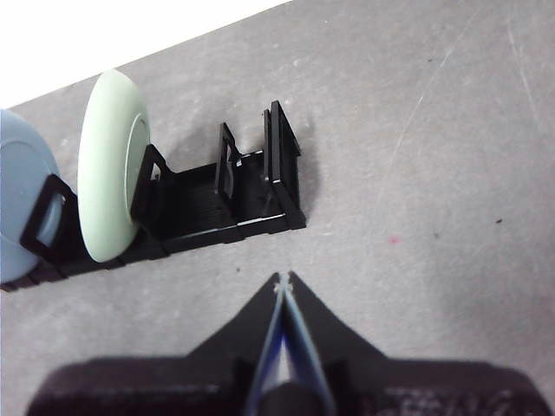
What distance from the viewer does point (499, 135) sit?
1.296 feet

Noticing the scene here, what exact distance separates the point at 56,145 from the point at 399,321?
64.2 cm

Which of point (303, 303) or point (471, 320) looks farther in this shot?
point (471, 320)

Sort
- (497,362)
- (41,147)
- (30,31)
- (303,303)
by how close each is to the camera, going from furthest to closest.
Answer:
(30,31) > (41,147) > (497,362) > (303,303)

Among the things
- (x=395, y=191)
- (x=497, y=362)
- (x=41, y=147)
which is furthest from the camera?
(x=41, y=147)

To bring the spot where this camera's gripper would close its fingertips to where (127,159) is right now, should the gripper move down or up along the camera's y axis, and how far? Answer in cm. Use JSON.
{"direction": "up", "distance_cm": 6.9}

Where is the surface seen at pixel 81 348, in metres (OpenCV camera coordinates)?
(-0.214, 0.150, 0.414)

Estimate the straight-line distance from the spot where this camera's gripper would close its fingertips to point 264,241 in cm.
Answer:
28.6

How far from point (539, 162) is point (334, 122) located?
0.733 ft

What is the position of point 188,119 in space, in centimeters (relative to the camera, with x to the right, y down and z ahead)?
(-14.7, -13.4, 60.0)

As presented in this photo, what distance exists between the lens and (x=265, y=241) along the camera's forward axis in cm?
41.8

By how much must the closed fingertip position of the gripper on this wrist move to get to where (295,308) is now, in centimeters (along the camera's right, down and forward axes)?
(0.3, 0.0, -3.2)

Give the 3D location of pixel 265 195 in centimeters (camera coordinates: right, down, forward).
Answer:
(-2.1, -1.3, 43.5)

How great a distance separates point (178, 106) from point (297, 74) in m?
0.200

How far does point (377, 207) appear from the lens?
0.395 meters

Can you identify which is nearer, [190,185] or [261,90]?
[190,185]

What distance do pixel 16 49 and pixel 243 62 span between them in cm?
47.2

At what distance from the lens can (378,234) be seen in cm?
37.7

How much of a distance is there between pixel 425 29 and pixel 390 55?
0.061 metres

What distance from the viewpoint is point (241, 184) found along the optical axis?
46.6 centimetres

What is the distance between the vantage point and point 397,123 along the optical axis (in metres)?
0.451

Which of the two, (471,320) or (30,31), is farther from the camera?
(30,31)

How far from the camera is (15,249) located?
432 mm

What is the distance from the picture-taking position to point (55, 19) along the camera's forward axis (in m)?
0.718

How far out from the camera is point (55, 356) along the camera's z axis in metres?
0.418

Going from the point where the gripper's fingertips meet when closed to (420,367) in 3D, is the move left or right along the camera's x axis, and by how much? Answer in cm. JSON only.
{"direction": "right", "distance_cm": 2.0}

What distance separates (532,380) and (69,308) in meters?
0.457
